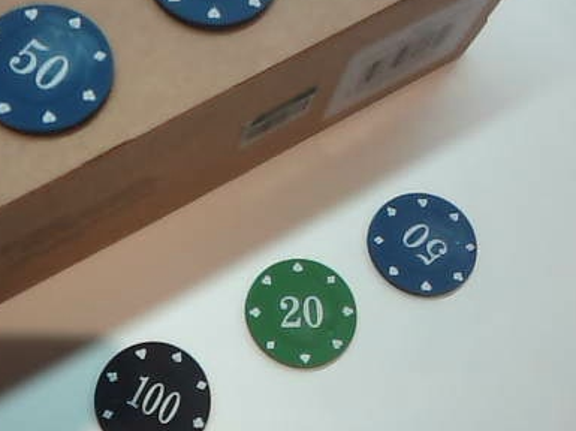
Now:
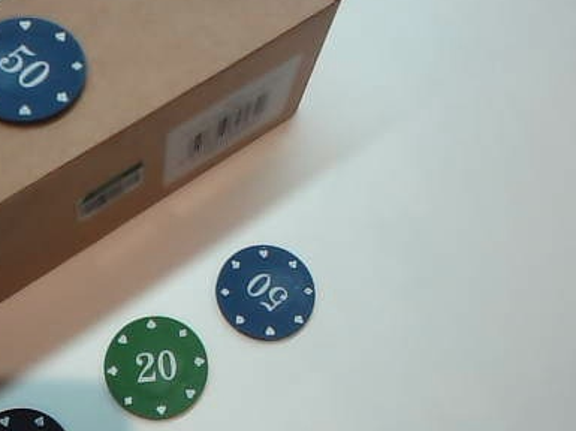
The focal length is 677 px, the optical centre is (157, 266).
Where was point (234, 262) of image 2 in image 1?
[389, 209]
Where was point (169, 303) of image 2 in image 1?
[318, 246]
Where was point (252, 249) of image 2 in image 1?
[409, 196]
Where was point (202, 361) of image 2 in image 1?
[351, 311]
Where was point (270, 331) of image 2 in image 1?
[425, 286]
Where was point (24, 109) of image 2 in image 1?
[213, 12]
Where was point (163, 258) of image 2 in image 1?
[313, 198]
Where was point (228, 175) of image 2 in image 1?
[386, 115]
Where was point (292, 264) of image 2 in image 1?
[453, 216]
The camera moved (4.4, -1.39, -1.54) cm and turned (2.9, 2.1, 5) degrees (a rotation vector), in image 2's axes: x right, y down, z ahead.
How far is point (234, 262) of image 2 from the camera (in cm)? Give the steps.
Same point in image 1: (389, 209)
Lens distortion: small
Corrected for the turn = (389, 209) rotated by (-2.9, -2.1, -5) degrees = (357, 225)
Disparity in x = 357 - 234 = 123 px
Pixels from centre = 357 - 157 = 200 px
Depth = (focal length * move right - pixels from centre * move ahead) / disparity = (677 * 4.4 - 200 * (-1.54)) / 123 = (2978.8 - (-308)) / 123 = 3286.8 / 123 = 26.7 cm
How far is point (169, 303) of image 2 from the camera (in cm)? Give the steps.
Same point in image 1: (318, 246)
Lens distortion: small
Corrected for the turn = (318, 246) rotated by (-2.9, -2.1, -5) degrees = (291, 267)
Disparity in x = 291 - 169 = 122 px
Pixels from centre = 291 - 157 = 134 px
Depth = (focal length * move right - pixels from centre * move ahead) / disparity = (677 * 4.4 - 134 * (-1.54)) / 122 = (2978.8 - (-206.36)) / 122 = 3185.16 / 122 = 26.1 cm
